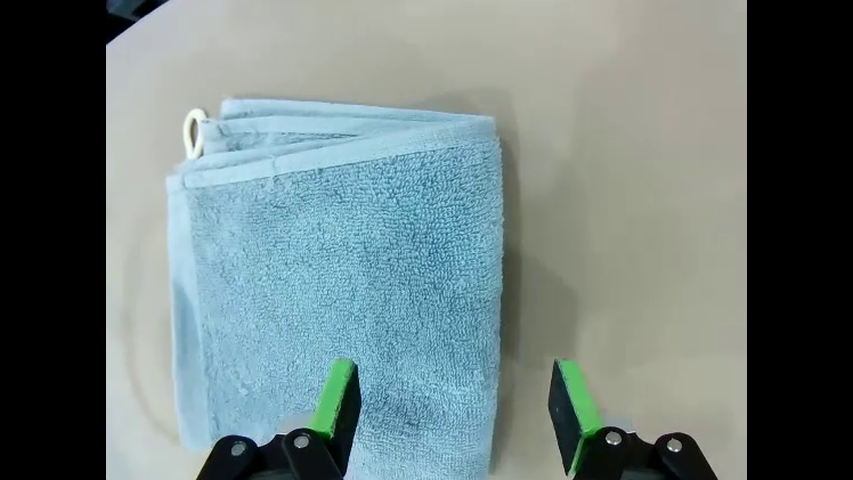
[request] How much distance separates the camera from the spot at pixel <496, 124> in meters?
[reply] Around 0.149 meters.
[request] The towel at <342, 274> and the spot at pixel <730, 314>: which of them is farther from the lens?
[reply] the towel at <342, 274>
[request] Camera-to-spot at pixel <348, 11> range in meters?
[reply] 0.162 meters from the camera.
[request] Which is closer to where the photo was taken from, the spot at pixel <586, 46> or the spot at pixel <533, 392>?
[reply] Looks like the spot at pixel <586, 46>.
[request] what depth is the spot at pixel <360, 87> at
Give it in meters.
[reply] That's 0.166 meters.
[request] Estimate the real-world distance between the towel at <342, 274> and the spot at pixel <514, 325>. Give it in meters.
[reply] Somewhere around 0.074 meters.
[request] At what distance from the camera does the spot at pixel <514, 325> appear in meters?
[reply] It's about 0.161 meters away.
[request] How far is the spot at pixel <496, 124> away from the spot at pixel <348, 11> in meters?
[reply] That's roughly 0.085 meters.
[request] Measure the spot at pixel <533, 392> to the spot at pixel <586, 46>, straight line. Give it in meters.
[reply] It's about 0.140 meters.
